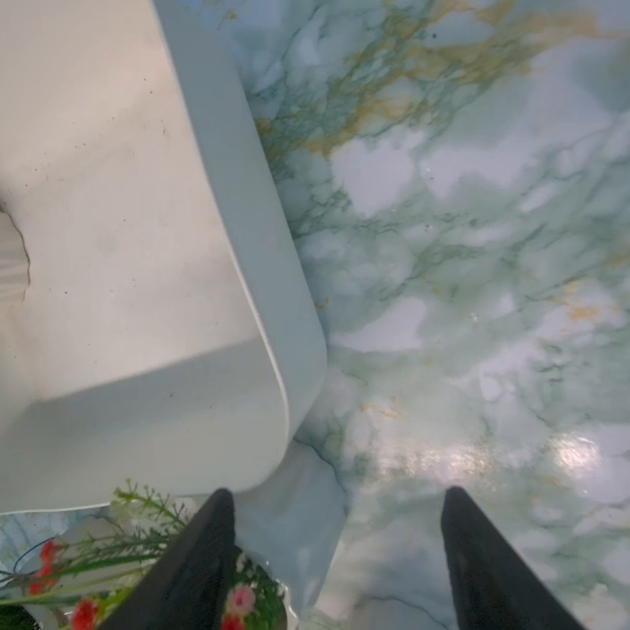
Work out how far the gripper fingertips are from the orange-flowered potted gypsophila at pixel (65, 589). (Unit: inches) A rough figure will do. Number only. 6
